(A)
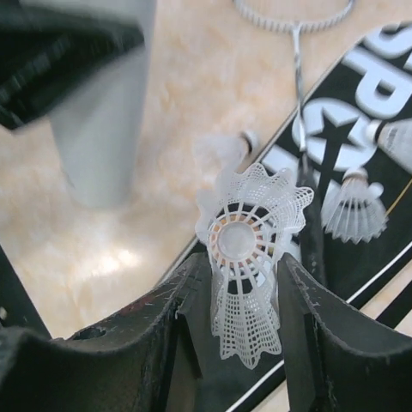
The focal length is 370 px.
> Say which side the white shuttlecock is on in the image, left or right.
Right.
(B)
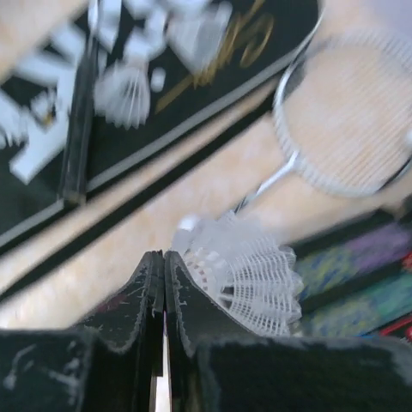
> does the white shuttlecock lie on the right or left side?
Left.
